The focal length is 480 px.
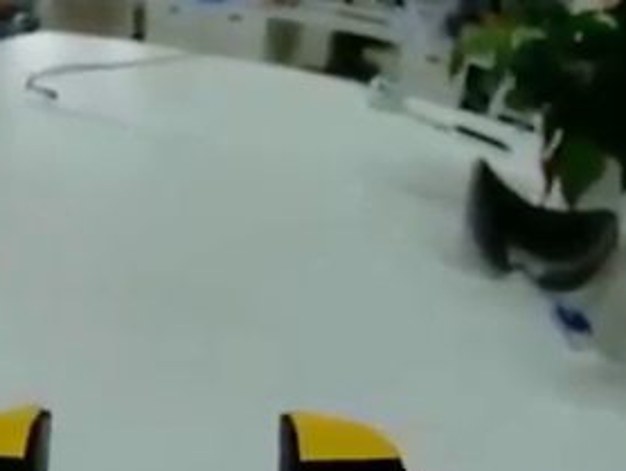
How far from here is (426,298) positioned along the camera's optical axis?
0.40 m

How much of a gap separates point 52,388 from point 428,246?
0.36 meters

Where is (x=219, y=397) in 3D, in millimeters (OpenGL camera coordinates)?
(-49, -93, -261)

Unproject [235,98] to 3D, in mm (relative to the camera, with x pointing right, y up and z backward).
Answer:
(-127, 233, -784)

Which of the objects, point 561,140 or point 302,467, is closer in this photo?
point 302,467

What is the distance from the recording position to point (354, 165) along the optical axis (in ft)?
2.03

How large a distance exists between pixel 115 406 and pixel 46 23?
3.08m

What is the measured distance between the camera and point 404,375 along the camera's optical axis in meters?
0.31

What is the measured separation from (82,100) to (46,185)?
0.30 meters

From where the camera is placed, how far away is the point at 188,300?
325 millimetres

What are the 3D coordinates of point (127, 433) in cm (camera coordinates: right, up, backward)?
(-8.9, -10.6, -22.1)

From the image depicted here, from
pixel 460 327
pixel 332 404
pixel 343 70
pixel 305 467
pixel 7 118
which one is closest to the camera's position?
pixel 305 467

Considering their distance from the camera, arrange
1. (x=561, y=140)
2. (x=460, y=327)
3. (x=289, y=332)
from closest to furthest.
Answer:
(x=289, y=332) → (x=460, y=327) → (x=561, y=140)

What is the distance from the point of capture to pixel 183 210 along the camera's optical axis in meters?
0.43

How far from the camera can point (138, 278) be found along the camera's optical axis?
330 millimetres

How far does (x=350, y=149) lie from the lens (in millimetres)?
666

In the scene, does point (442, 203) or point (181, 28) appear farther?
point (181, 28)

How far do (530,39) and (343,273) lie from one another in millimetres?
337

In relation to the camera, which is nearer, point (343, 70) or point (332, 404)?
point (332, 404)

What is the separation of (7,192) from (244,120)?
0.38 meters

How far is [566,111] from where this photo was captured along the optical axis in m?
0.43

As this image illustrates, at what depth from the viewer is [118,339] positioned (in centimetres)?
27.5

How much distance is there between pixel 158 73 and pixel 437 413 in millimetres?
812
